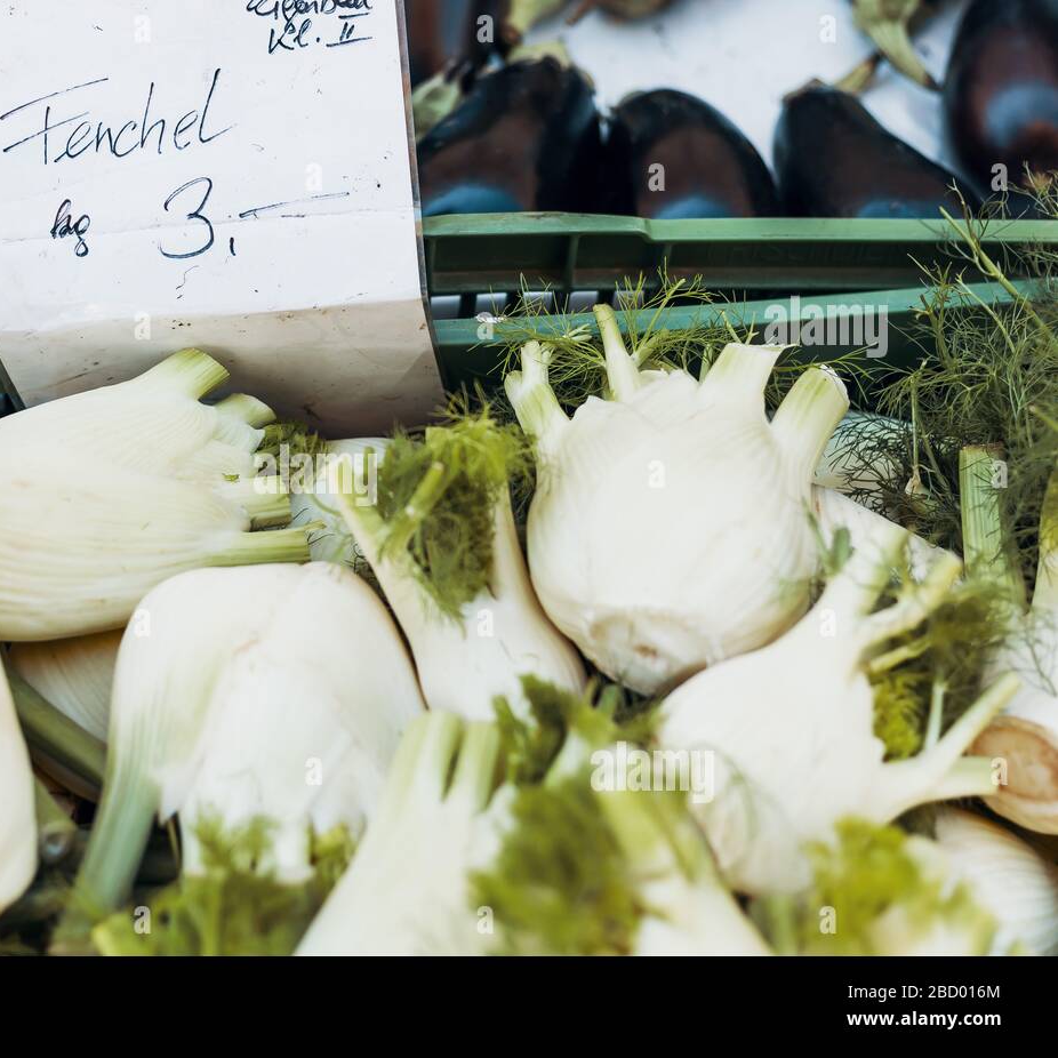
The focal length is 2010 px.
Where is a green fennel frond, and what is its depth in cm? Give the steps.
Location: (230, 900)
Opposite edges: (96, 945), (354, 847)
Size in pixels = √((354 - 96)² + (945 - 847)²) = 276 px
Actual size ≈ 7.7 cm
Distance = focal length · actual size / size in pixels = 2010 · 7.7 / 276 = 56.1 cm
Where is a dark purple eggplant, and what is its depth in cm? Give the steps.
Location: (854, 162)
Opposite edges: (775, 128), (977, 203)
Size in pixels = √((977 - 775)² + (203 - 128)²) = 215 px
Actual size ≈ 9.4 cm
Distance = focal length · actual size / size in pixels = 2010 · 9.4 / 215 = 87.9 cm
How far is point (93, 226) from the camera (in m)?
0.742
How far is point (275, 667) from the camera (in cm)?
62.2
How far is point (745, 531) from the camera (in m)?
0.625
